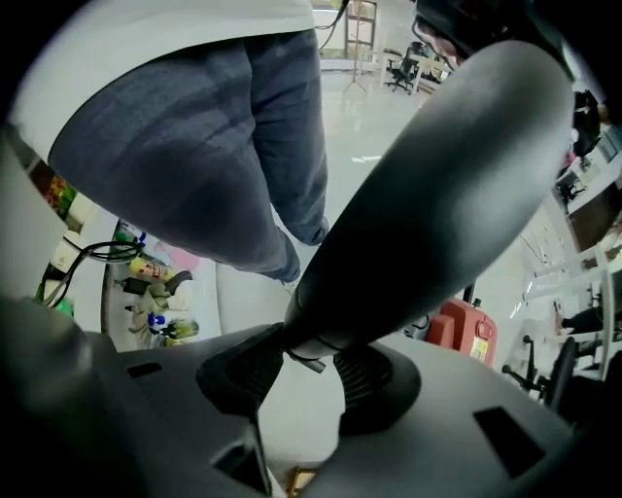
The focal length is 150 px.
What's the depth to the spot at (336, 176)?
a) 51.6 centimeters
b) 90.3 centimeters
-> b
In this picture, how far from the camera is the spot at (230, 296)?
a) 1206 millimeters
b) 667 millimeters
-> b
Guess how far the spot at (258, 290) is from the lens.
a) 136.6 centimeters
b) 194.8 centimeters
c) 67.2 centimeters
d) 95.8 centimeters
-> c
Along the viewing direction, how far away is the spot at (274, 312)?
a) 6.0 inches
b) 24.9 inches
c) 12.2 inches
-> b
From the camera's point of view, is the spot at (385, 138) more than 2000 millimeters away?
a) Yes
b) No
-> b
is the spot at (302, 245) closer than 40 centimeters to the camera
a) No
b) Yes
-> a
